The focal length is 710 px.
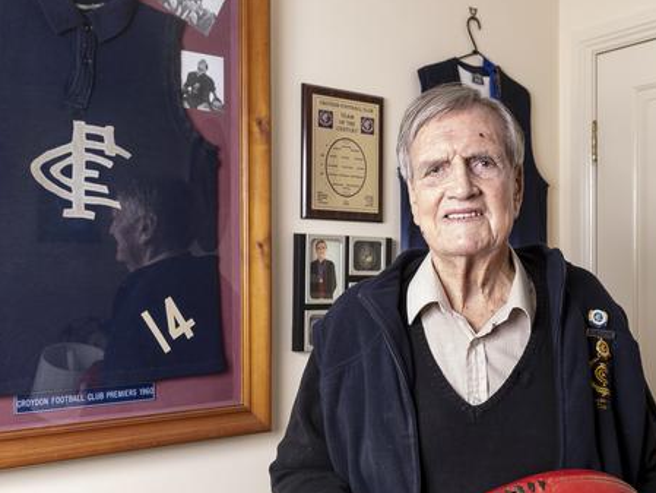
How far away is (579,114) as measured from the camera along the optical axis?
7.47ft

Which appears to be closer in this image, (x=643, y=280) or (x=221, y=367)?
(x=221, y=367)

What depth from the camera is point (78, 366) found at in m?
1.39

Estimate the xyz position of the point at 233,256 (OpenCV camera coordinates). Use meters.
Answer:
(-0.22, 0.02, 1.61)

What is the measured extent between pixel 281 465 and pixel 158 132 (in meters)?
0.75

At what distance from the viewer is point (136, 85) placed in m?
1.49

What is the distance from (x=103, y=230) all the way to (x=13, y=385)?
0.35 m

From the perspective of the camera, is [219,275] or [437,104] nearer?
[437,104]

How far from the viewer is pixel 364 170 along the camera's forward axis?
187 cm

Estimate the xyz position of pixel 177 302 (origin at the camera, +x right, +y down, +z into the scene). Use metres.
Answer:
(-0.32, 0.12, 1.52)

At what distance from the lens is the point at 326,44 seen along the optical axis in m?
1.82

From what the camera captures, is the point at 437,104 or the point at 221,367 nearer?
the point at 437,104

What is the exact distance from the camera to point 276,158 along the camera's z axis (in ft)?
5.64

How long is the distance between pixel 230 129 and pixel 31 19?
1.51ft

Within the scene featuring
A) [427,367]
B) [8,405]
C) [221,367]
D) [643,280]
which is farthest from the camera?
[643,280]

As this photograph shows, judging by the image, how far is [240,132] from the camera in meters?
1.63

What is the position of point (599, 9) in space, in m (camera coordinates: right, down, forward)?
(0.84, -0.73, 2.24)

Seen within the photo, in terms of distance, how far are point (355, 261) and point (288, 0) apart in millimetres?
665

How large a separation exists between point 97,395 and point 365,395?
1.98 ft

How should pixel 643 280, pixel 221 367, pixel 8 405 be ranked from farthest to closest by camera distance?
pixel 643 280, pixel 221 367, pixel 8 405

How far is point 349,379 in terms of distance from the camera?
1155 millimetres

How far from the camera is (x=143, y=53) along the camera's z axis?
1.51 metres

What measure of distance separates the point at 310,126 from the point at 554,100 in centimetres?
100
